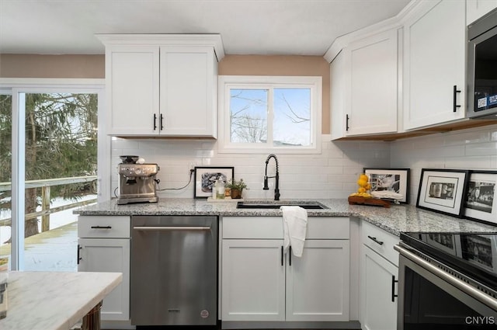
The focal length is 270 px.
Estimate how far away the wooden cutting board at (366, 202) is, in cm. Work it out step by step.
Edges: (347, 199), (390, 202)
Physical size ≈ 33.9 cm
Size in pixels = sqrt((390 - 347)^2 + (202 - 199)^2) = 43 px
Distance from the camera = focal length * physical size / size in pixels = 270 * 33.9 / 43 = 212.9 cm
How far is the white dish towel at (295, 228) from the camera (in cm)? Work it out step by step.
Edges: (294, 205), (297, 257)
Physical size ≈ 36.7 cm
Size in pixels = sqrt((297 - 294)^2 + (257 - 205)^2) = 52 px
Distance from the camera = focal length * physical size / size in pixels = 270 * 36.7 / 52 = 190.6 cm
